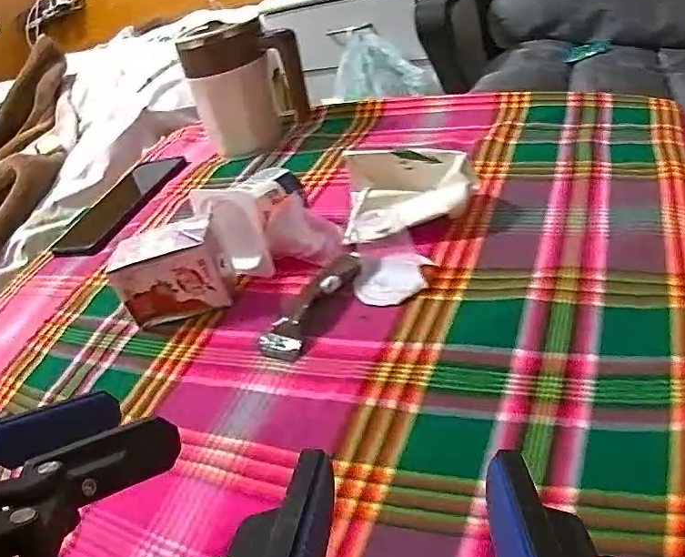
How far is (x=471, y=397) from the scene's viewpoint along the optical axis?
0.242 m

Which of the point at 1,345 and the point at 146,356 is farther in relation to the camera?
the point at 1,345

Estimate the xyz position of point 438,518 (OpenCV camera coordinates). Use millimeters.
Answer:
(36, 92, 198)

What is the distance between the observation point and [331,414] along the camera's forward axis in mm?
257

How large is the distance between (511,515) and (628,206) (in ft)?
0.958

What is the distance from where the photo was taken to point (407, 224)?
1.134 ft

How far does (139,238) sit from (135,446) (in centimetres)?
20.7

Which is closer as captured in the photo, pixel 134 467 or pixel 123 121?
pixel 134 467

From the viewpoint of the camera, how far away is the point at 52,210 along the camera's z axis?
81.7cm

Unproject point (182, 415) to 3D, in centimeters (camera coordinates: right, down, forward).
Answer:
(-8.6, 7.1, 28.3)

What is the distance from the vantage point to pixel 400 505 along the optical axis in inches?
8.17

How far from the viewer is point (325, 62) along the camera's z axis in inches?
42.21

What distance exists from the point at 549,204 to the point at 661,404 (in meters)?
0.174

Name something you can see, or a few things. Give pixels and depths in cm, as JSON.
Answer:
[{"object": "pink milk carton", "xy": [176, 277], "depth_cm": 33.6}, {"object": "white lid", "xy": [390, 278], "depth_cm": 32.5}, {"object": "brown wrapper", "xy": [302, 302], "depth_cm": 31.6}]

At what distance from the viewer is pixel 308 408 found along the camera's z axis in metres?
0.263

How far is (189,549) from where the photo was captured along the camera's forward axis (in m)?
0.215

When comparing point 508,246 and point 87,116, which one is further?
point 87,116

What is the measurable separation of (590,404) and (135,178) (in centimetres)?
52.4
